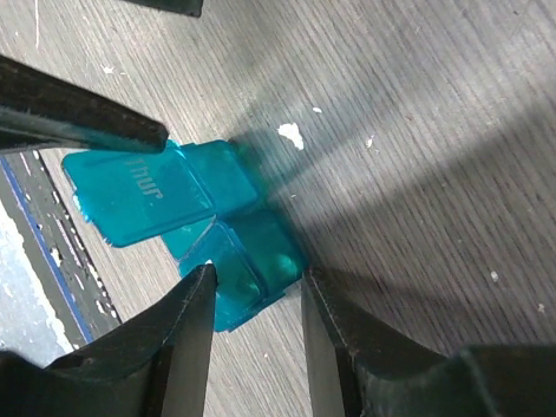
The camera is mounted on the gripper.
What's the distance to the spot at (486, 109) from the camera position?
approximately 10.1 cm
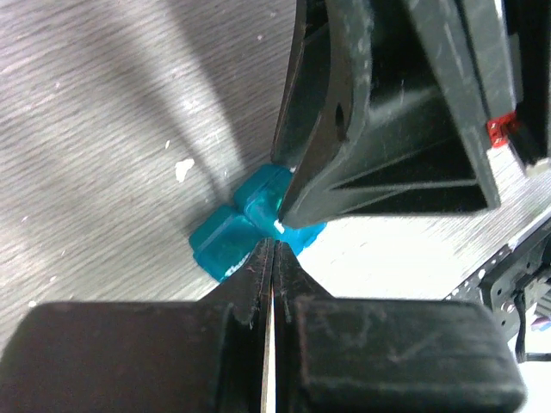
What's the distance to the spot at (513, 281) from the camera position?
approximately 29.1 cm
